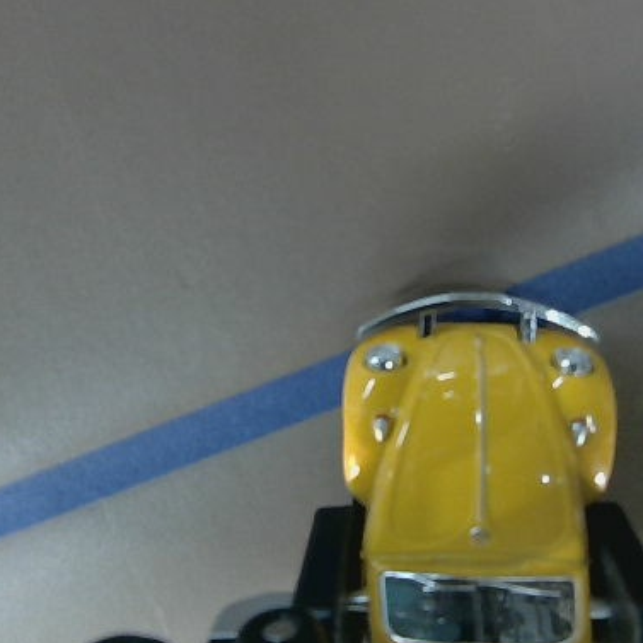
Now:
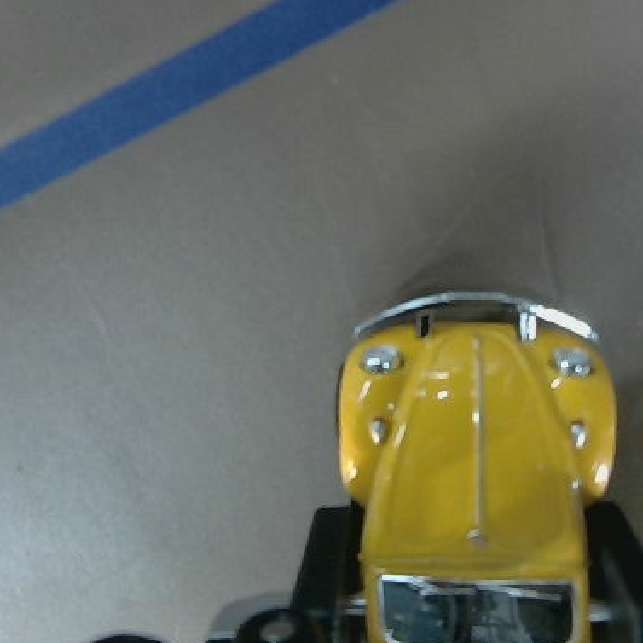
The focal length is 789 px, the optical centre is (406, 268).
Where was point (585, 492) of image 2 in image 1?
on the gripper
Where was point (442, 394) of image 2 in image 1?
moved
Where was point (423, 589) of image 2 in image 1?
moved
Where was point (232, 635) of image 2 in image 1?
on the gripper
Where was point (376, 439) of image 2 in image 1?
moved
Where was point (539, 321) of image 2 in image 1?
moved
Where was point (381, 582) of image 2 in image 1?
moved
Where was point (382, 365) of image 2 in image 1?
moved
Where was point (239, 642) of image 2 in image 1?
on the gripper
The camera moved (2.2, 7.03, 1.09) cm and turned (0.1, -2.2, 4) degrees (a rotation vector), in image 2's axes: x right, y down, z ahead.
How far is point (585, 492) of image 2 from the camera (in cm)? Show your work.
Match in image 1: it moves with the camera, so can't triangulate
Depth ~ 14.3 cm
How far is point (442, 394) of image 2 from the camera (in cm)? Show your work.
Match in image 1: it moved, so can't triangulate
Depth ~ 13.9 cm
